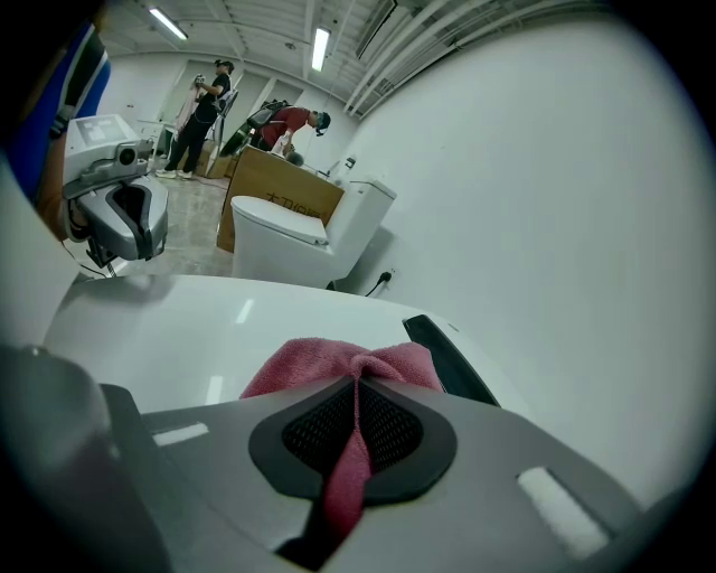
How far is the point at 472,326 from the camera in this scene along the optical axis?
359mm

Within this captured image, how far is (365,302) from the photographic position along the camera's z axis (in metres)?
0.236

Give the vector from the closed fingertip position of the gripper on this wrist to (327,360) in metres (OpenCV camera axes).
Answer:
(-0.015, 0.000, 0.011)

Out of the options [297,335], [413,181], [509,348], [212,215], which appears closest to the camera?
[297,335]

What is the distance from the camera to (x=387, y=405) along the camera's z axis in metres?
0.074

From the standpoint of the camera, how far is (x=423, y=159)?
69.7 centimetres

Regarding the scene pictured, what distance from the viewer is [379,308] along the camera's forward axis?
237mm

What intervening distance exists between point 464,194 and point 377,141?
5.000ft

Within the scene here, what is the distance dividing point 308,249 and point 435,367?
586 mm

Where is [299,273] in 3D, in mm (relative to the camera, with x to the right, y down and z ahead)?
(-241, -66, 687)

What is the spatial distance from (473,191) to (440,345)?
0.532 m

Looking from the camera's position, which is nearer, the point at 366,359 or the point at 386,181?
the point at 366,359

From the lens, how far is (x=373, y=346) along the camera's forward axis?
0.168 m

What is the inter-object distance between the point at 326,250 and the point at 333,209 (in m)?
0.437

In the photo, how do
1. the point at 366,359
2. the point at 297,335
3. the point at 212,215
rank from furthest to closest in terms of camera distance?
the point at 212,215
the point at 297,335
the point at 366,359

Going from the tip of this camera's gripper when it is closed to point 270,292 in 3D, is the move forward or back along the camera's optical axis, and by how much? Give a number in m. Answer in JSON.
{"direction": "forward", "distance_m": 0.069}

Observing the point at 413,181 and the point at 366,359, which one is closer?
the point at 366,359

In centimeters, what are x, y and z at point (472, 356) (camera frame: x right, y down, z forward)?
(16.1, 9.3, 19.8)

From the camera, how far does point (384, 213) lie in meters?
0.619

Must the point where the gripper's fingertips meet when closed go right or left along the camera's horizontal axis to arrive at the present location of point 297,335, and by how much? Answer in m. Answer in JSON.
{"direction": "left", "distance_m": 0.046}

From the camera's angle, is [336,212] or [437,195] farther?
[336,212]

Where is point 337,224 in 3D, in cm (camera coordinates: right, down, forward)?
(-8.7, -29.3, 73.0)

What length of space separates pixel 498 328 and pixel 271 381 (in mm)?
429

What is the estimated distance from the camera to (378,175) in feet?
3.555

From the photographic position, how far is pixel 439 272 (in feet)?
1.581

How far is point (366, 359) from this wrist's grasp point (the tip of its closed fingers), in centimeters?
1.5

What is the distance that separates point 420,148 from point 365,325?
1053mm
